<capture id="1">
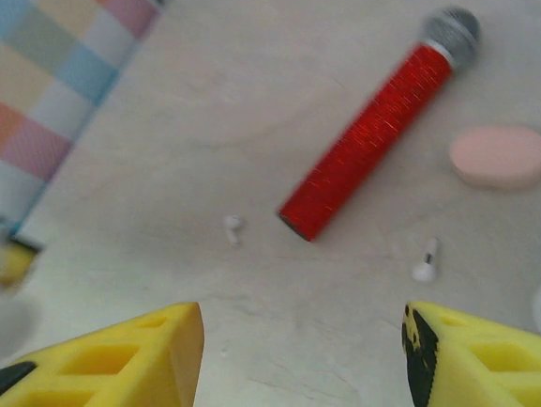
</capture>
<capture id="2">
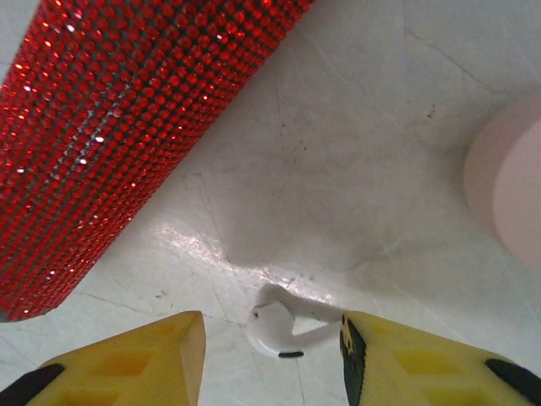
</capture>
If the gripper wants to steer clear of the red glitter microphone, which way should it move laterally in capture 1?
left

